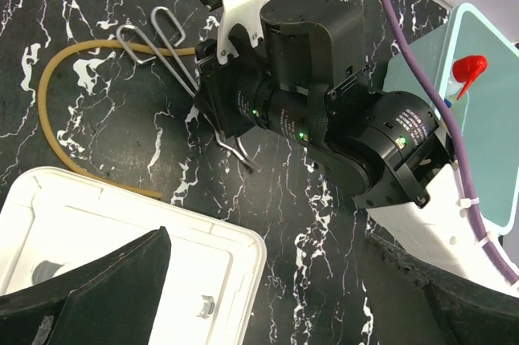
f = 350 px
Q1. What is the projected distance from the fingertips to the lid at (59, 204) along the approach direction in mm? Roughly is fine. Digits only.
A1. 143

Q2. Is the lid at (59, 204) on the gripper's right or left side?
A2. left

